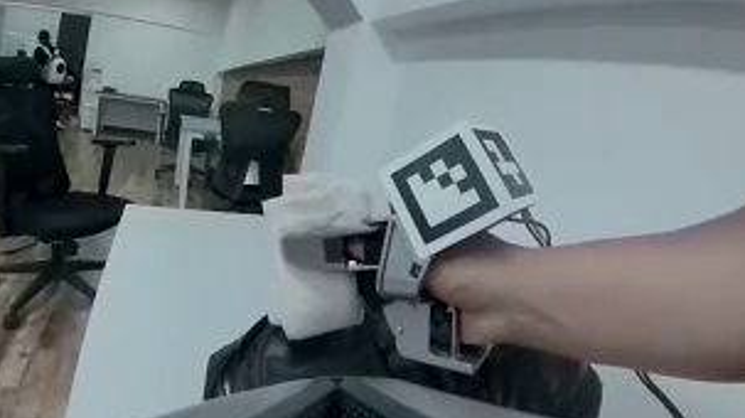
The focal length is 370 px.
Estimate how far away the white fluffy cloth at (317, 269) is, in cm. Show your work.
Real size ≈ 14.1 cm
Opposite edges: (317, 175), (317, 333)
Size in the image = 333 - 175 = 158 px
Distance = focal length * real size / size in the image = 370 * 14.1 / 158 = 33.0 cm
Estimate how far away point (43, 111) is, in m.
1.574
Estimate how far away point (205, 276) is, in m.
0.549
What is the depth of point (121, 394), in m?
0.302
